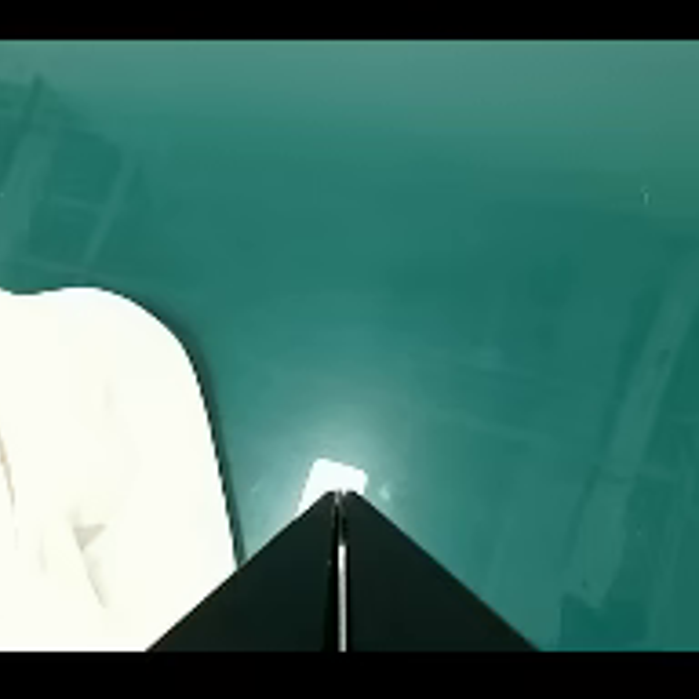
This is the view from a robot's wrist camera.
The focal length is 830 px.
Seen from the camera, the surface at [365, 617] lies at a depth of 11.2 centimetres.
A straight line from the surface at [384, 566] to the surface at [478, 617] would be 2.0 centimetres long.
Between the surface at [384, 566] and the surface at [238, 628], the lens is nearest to the surface at [238, 628].
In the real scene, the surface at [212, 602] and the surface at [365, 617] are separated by 2.1 centimetres, point to point.
